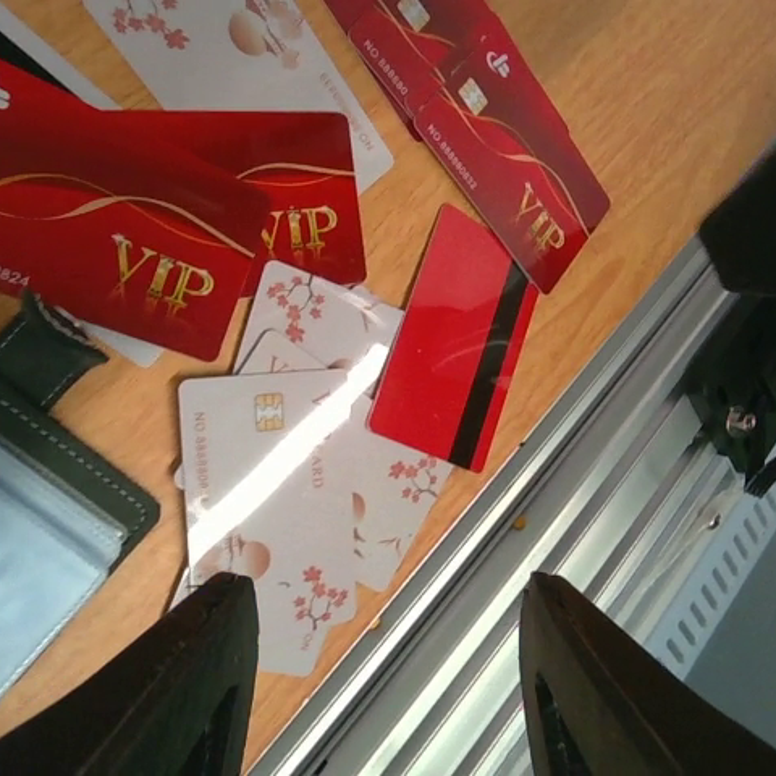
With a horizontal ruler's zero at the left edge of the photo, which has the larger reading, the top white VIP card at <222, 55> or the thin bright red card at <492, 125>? the thin bright red card
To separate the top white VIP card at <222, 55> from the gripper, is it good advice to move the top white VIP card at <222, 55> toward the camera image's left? yes
